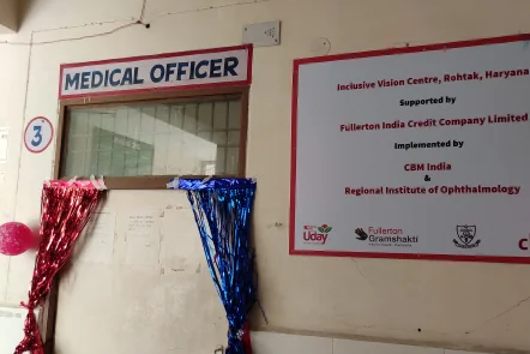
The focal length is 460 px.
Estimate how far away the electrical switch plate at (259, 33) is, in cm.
212.3
